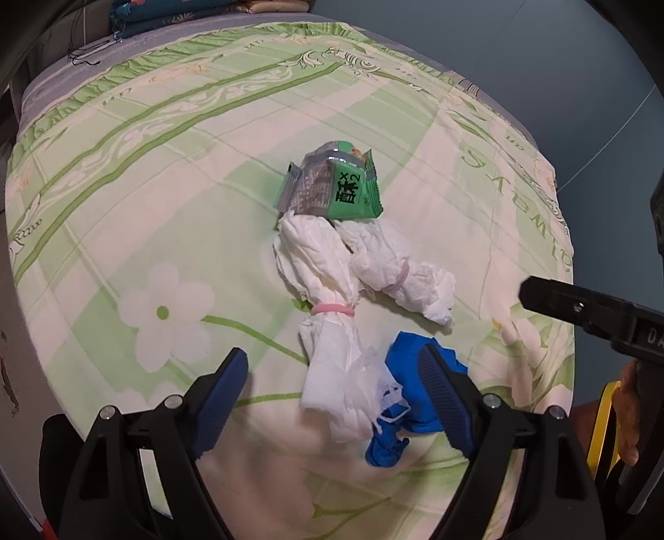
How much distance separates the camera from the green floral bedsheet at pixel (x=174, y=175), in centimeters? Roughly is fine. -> 18 centimeters
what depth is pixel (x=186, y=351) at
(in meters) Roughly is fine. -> 0.13 meters
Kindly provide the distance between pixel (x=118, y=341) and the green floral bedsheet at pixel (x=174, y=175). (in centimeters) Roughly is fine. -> 15 centimeters
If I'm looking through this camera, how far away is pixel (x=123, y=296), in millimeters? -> 129 millimeters
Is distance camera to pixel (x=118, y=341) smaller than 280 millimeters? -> yes
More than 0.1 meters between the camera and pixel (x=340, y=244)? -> yes
